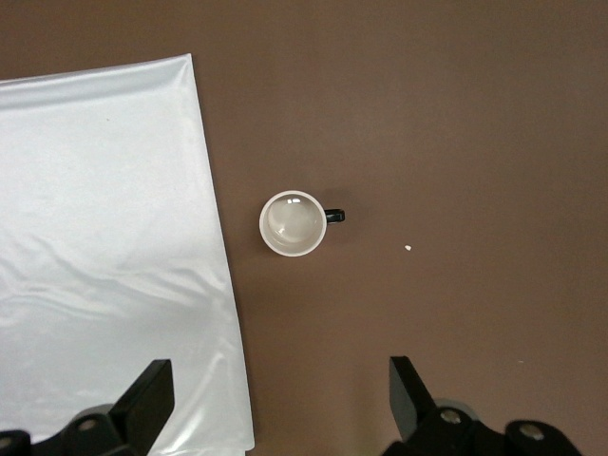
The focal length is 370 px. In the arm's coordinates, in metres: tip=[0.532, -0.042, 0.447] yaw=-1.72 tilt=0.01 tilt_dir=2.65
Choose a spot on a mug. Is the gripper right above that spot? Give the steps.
Mug: at (294, 220)
Spot straight below the gripper: (297, 233)
Gap right in the image ≈ -0.004 m
Gap up in the image ≈ 0.020 m
Image right, in the arm's axes = (cos(yaw), sin(yaw)) = (cos(-1.72), sin(-1.72)) = (-0.149, -0.989)
Image up, in the arm's axes = (-sin(yaw), cos(yaw)) = (0.989, -0.149)
Move = gap right × image right + gap up × image up = -0.004 × (-0.149, -0.989) + 0.020 × (0.989, -0.149) = (0.020, 0.001) m
New position = tip + move = (0.532, -0.042) + (0.020, 0.001) = (0.552, -0.041) m
Distance to move = √(0.020² + 0.001²) = 0.02002 m
Lined up (within 0.02 m)? 0.02002 ≥ 0.02, so no
